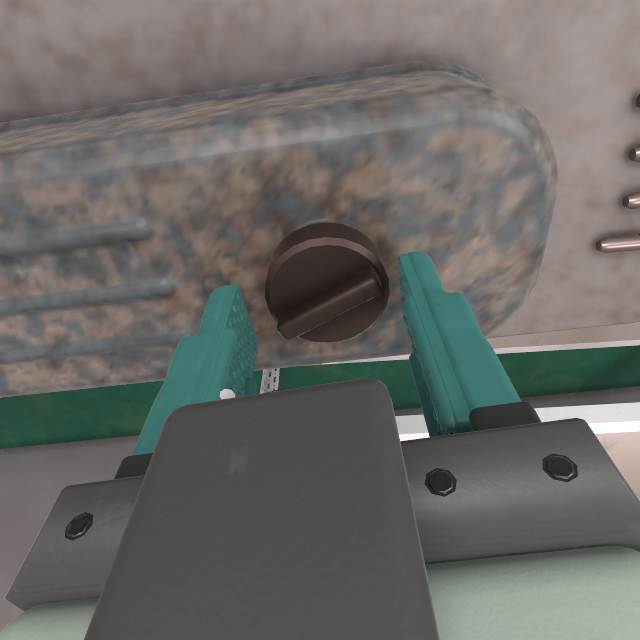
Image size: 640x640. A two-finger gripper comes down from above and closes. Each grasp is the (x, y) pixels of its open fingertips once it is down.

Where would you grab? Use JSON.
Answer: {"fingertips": [[240, 279], [411, 269]]}

